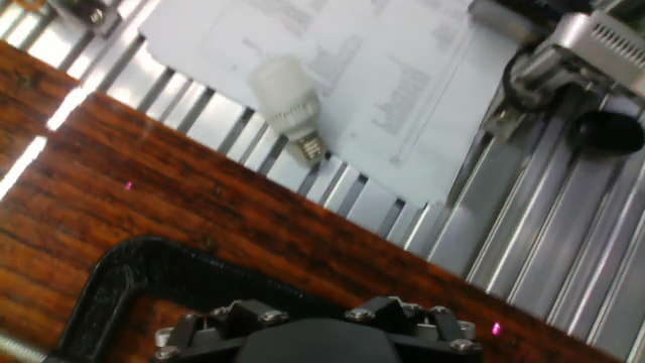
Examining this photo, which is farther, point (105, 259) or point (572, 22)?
point (105, 259)

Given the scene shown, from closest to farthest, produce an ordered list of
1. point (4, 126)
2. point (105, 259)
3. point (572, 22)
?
point (572, 22)
point (105, 259)
point (4, 126)

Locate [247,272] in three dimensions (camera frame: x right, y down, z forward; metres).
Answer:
(-0.065, 0.079, 0.377)

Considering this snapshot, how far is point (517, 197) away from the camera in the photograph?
417 millimetres

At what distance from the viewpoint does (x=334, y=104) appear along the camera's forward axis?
0.42 metres

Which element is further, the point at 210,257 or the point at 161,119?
the point at 161,119

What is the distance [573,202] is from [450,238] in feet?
0.40

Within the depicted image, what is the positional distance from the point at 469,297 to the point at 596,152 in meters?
0.18

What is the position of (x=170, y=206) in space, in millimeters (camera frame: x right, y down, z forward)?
(-132, 25, 390)

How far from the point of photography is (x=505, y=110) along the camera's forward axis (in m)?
0.41

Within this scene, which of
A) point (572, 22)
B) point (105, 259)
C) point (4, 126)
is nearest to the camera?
point (572, 22)

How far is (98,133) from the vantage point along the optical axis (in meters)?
0.40

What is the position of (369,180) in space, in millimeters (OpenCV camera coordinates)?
(39, 3, 408)

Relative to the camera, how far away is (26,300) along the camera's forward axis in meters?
0.37

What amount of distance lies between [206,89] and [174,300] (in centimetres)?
18.5

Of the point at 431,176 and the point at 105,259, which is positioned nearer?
the point at 105,259

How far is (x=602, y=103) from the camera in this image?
1.439ft

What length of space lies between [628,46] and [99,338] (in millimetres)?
403

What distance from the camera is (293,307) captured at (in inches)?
14.77

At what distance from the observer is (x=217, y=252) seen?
0.39 meters

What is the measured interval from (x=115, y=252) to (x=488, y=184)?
32.6 centimetres

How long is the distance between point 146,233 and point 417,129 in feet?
0.83

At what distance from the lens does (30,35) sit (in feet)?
1.34
